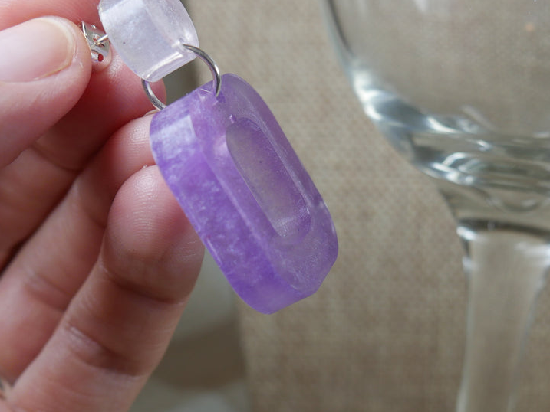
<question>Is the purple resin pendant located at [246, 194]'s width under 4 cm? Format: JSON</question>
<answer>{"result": true}</answer>
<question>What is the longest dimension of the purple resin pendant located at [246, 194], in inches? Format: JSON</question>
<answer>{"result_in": 1.2}</answer>
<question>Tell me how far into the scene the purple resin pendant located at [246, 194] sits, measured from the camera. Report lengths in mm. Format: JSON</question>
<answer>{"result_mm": 208}</answer>
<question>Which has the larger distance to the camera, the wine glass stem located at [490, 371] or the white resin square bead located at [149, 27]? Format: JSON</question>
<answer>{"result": "wine glass stem"}</answer>
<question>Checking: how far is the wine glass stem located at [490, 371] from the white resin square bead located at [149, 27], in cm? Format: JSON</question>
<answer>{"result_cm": 9.6}</answer>
